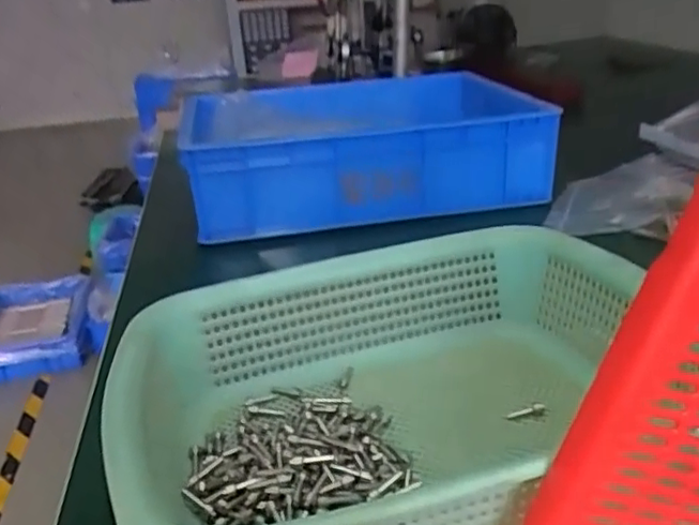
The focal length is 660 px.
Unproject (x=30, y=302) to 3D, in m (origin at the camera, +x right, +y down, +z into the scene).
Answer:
(-0.835, 0.105, 1.745)

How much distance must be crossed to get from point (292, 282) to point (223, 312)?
48 mm

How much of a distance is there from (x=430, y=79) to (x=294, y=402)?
54.8 centimetres

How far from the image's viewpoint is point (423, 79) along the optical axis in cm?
84.8

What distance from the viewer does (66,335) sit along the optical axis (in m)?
1.575

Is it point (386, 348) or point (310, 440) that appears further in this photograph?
point (386, 348)

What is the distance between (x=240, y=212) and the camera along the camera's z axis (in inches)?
25.74

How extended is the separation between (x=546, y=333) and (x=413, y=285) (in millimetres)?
97

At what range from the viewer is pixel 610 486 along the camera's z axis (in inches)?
9.53

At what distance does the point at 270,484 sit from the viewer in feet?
1.109

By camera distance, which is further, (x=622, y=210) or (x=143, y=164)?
(x=143, y=164)

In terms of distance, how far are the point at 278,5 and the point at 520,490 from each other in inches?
89.08

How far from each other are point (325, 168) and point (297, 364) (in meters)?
0.254

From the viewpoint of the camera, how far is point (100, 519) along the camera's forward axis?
0.337 metres

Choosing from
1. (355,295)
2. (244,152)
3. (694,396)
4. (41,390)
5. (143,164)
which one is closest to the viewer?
(694,396)

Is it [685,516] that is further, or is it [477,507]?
[477,507]

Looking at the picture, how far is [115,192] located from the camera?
2.150m

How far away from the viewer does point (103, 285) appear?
167.2cm

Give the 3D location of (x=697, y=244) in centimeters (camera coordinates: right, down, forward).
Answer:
(11.4, -0.6, 21.2)

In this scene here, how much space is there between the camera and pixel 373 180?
2.147ft

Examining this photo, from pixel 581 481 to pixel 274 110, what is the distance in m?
0.628

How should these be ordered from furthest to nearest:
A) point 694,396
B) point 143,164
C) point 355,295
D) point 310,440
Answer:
point 143,164
point 355,295
point 310,440
point 694,396

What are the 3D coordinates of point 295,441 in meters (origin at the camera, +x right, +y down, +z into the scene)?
(-0.029, 0.097, 0.359)
